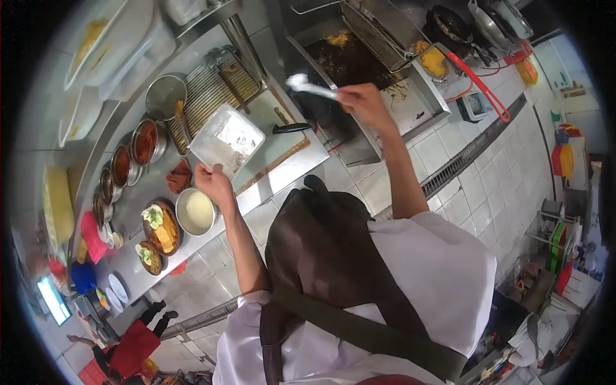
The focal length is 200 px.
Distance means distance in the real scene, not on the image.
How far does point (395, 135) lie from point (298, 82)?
0.744ft

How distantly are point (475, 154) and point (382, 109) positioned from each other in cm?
196.2

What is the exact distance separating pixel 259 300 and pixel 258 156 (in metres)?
0.450

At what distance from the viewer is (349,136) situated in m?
1.309

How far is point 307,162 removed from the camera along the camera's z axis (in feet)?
2.147

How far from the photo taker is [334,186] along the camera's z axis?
1.548 metres

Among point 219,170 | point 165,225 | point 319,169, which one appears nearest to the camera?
point 219,170

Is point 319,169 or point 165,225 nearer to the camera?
point 165,225

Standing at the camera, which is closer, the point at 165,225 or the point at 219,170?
the point at 219,170

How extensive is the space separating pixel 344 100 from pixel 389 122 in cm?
10.0

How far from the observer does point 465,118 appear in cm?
116.8

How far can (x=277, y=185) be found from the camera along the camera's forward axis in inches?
26.65

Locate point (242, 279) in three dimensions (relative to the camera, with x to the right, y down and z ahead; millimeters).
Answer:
(-166, 185, 416)

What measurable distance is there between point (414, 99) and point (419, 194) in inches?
21.26

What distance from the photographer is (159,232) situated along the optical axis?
2.147ft

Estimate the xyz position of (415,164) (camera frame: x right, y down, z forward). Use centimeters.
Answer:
(87.7, -30.5, 150.2)

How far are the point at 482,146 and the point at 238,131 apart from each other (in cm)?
232.0

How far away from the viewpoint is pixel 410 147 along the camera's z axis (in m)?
1.488

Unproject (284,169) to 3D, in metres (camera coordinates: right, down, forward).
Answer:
(-0.096, -0.105, 0.658)

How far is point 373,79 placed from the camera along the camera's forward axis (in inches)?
27.45

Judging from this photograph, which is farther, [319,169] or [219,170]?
[319,169]

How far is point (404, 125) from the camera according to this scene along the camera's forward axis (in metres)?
0.685

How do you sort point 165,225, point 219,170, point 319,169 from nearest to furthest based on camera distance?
point 219,170 → point 165,225 → point 319,169
